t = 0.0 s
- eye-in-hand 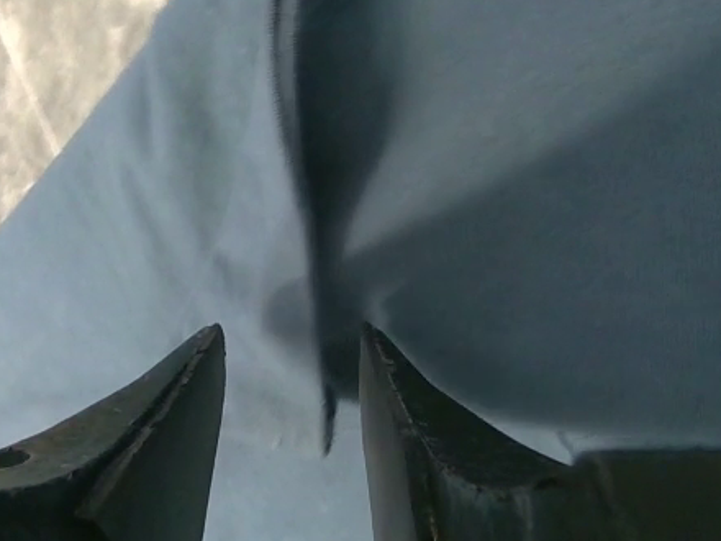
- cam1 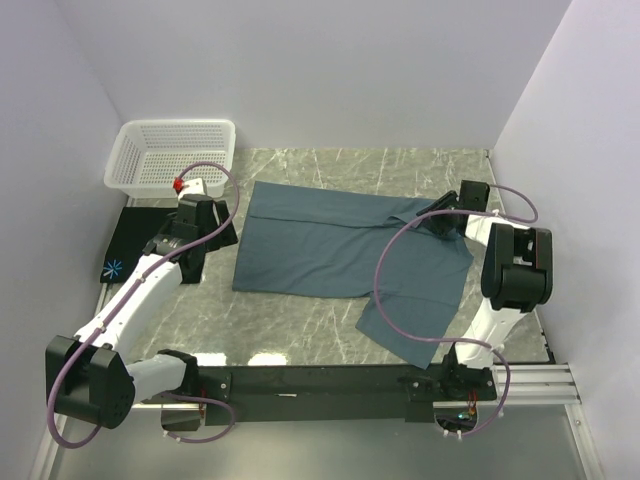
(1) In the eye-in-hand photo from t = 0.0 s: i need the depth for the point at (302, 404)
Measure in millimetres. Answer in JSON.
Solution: {"answer_mm": 199}
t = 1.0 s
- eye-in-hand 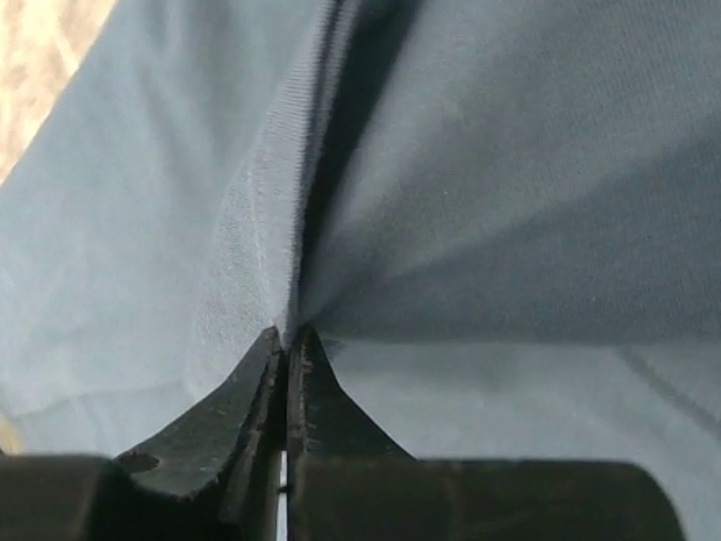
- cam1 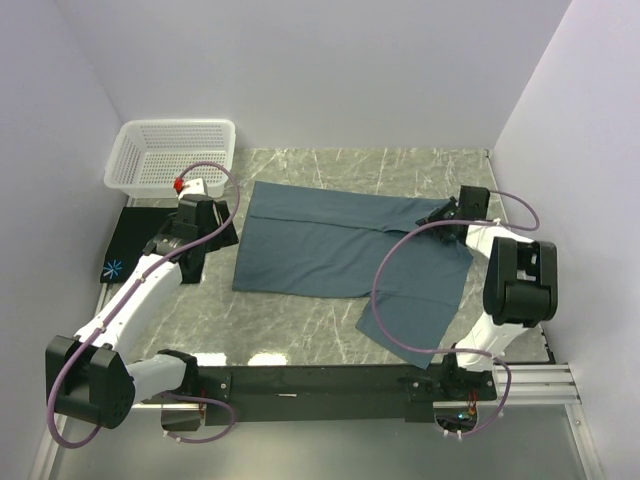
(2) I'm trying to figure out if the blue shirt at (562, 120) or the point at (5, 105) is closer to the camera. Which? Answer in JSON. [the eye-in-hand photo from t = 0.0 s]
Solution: {"answer": "blue shirt at (562, 120)"}
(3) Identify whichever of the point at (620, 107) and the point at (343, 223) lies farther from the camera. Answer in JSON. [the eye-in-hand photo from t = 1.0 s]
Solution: {"answer": "point at (343, 223)"}
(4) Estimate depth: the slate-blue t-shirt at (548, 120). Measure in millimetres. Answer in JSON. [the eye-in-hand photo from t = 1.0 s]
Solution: {"answer_mm": 124}
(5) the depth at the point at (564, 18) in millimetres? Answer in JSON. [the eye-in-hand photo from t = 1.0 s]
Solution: {"answer_mm": 115}
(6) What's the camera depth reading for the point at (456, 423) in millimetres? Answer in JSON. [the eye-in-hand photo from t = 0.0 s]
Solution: {"answer_mm": 91}
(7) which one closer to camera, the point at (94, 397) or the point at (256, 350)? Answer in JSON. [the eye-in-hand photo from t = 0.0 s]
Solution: {"answer": "point at (256, 350)"}
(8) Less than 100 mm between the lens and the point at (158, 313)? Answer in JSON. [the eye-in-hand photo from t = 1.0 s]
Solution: {"answer": false}
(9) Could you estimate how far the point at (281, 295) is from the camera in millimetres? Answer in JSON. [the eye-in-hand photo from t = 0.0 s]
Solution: {"answer_mm": 180}
